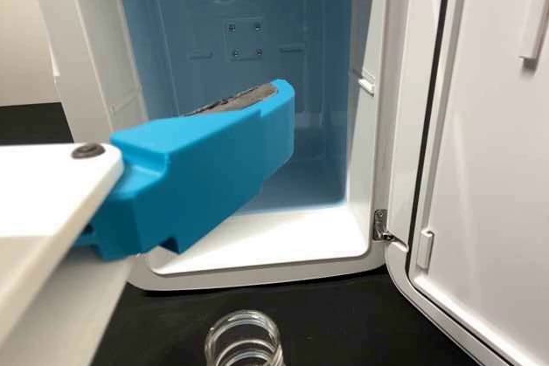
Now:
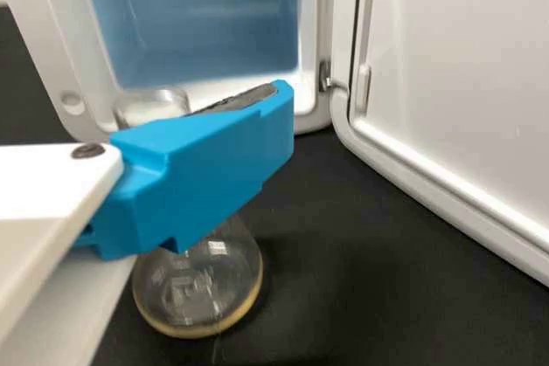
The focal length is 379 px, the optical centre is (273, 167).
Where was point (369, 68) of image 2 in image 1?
[432, 232]
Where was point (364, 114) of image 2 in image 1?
[426, 273]
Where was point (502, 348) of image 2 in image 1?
out of view
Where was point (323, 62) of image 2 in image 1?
[378, 211]
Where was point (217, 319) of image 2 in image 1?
out of view
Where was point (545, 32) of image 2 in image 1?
out of view
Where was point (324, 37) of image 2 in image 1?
[381, 190]
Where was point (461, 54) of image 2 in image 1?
[540, 252]
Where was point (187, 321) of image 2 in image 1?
out of view
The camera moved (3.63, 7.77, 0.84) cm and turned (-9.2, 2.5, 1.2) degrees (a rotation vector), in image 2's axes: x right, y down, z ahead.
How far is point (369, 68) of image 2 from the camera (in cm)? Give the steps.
Same point in image 1: (432, 232)
Lens distortion: small
Without the rotation = (432, 232) rotated by (9.2, -2.5, -1.2) degrees = (412, 167)
Shift in y = 167 - 68 = 99 px
Pixels from centre = 167 - 167 = 0 px
Depth = (focal length * move down - pixels from centre * move ahead) / shift = (379 * 7.77 - 0 * 0.84) / 99 = (2944.83 - 0) / 99 = 2944.83 / 99 = 29.7 cm
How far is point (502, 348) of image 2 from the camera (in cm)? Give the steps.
Same point in image 1: out of view, so can't triangulate
Estimated depth ~ 21.4 cm
